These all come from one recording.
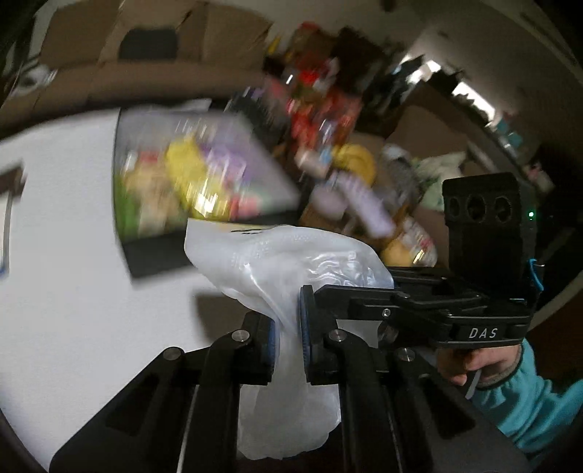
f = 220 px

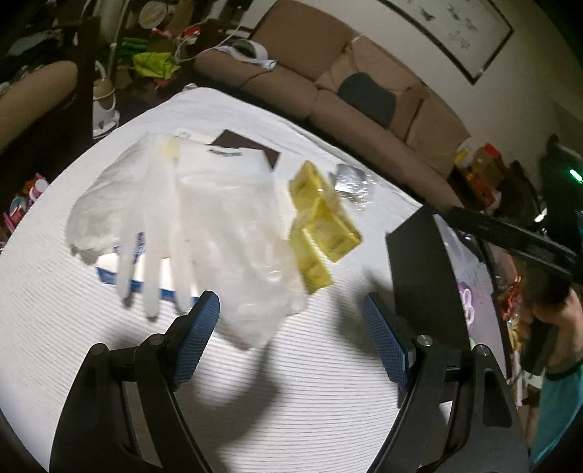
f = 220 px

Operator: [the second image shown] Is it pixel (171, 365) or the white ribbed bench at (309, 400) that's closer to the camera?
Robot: pixel (171, 365)
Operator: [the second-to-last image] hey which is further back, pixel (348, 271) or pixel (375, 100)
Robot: pixel (375, 100)
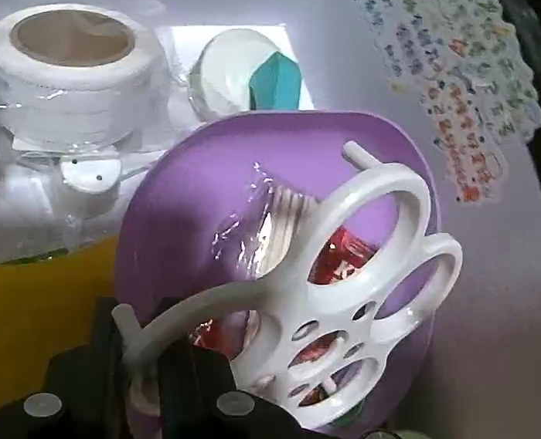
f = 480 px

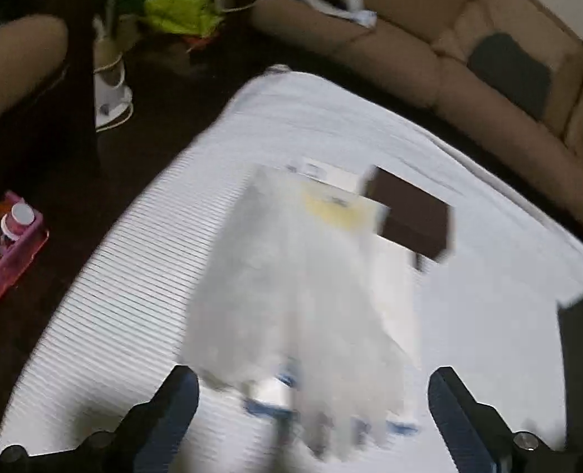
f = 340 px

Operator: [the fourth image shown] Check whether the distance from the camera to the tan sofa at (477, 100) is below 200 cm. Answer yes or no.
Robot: yes
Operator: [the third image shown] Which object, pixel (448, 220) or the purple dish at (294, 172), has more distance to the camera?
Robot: pixel (448, 220)
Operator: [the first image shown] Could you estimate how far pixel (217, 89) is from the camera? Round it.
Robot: 99 cm
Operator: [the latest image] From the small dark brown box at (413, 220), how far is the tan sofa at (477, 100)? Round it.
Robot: 86 cm
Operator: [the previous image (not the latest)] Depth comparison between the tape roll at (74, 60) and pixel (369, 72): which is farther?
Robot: pixel (369, 72)
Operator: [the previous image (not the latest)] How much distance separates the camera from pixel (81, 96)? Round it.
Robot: 14 cm
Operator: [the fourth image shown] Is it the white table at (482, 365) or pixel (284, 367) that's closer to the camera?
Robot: pixel (284, 367)
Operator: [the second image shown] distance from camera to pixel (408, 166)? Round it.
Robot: 104 cm
